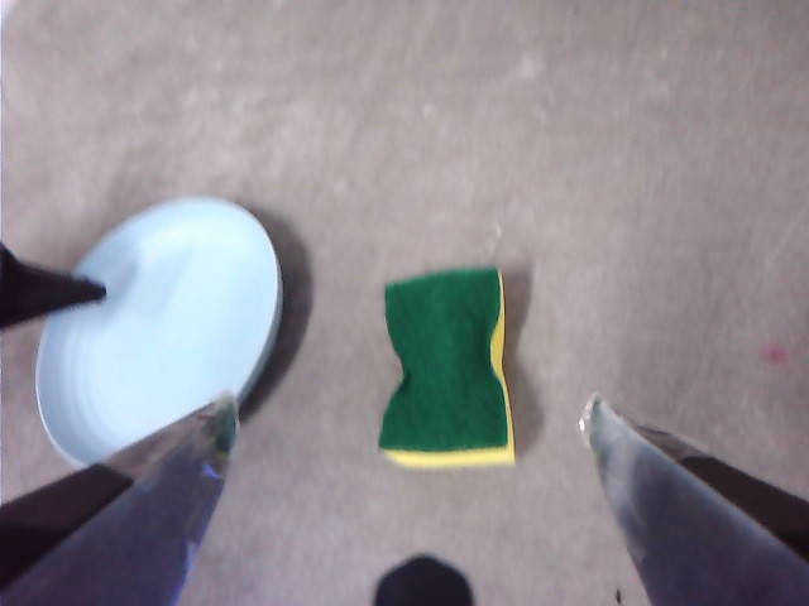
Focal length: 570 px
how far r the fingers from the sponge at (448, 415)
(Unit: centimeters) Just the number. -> 14.9
